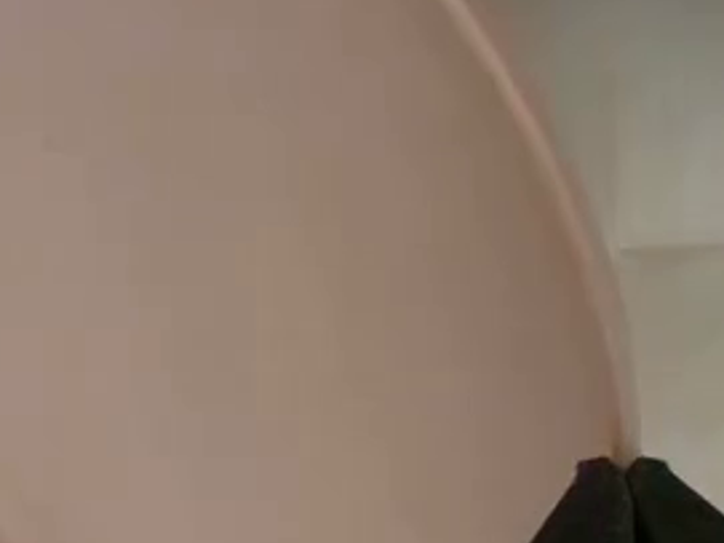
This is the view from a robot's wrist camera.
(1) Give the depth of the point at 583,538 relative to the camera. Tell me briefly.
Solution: Around 76 mm.
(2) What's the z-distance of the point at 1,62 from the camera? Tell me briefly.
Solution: Depth: 172 mm.
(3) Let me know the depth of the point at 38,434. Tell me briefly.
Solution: Approximately 194 mm.
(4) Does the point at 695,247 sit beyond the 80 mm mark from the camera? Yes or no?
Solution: yes
